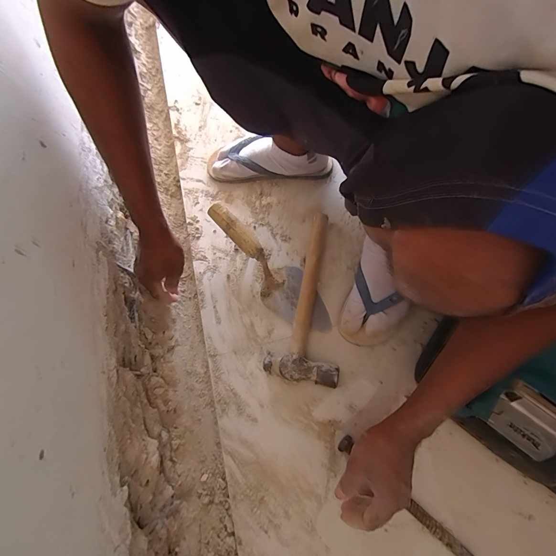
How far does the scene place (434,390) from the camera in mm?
374

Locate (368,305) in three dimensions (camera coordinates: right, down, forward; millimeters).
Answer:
(151, 46, 525)

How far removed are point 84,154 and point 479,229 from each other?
469 millimetres

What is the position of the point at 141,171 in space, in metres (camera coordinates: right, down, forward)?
(-0.176, -0.138, 0.410)

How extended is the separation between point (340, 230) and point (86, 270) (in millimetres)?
441

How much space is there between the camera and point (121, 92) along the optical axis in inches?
14.21

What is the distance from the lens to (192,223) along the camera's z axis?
2.115ft

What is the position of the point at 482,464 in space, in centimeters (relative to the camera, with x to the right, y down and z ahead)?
(30.3, 27.7, 47.2)

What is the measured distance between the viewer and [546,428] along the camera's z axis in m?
0.410

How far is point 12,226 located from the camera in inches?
10.07

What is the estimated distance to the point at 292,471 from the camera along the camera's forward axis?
474 millimetres

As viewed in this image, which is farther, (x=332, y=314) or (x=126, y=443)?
(x=332, y=314)

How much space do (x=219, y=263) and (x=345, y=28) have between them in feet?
1.476

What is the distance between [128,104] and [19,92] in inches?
3.95

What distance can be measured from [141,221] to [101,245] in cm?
6.5

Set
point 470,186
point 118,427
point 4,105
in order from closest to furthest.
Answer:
point 470,186 < point 4,105 < point 118,427

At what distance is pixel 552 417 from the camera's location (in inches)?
15.69

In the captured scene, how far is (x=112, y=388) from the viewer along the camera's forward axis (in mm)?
348

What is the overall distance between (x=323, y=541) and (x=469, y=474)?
23.3 centimetres

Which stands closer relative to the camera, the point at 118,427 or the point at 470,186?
the point at 470,186

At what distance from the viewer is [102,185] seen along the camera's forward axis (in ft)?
1.472

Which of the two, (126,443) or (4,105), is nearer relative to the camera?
(4,105)

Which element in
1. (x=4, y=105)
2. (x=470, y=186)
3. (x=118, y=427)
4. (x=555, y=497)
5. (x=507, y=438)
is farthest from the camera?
(x=555, y=497)
